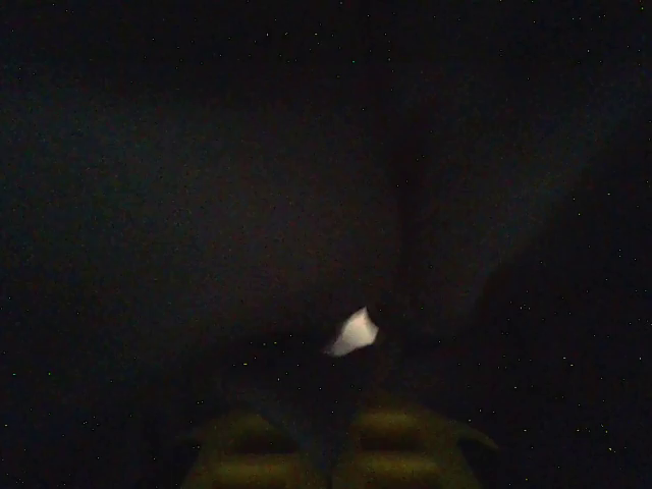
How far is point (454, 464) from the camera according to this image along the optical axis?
0.187ft

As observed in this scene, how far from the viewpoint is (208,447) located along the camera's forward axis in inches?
2.44

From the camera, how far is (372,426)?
7.0 cm
